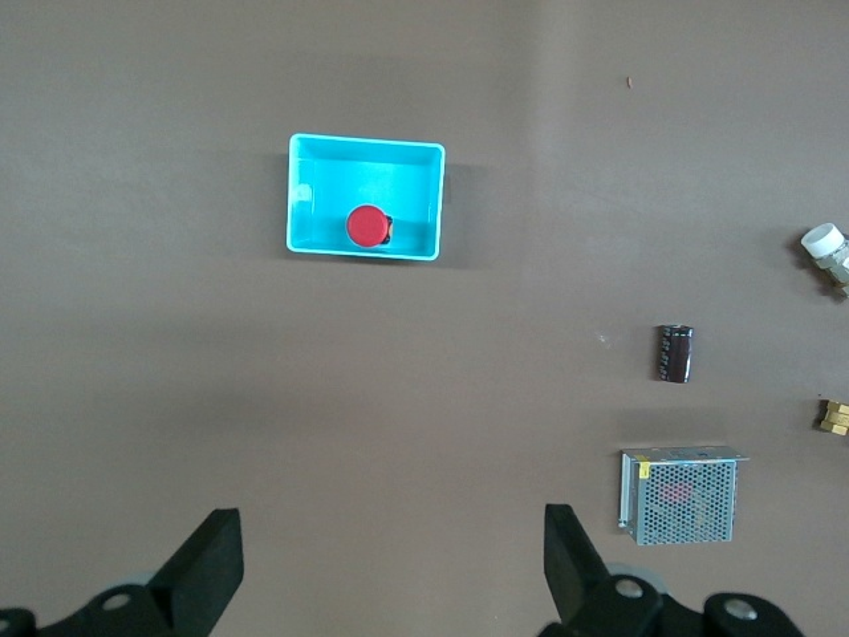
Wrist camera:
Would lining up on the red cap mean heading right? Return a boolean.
False

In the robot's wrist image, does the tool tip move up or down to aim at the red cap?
Up in the wrist-cam view.

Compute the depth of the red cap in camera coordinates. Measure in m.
It's 0.475 metres away.

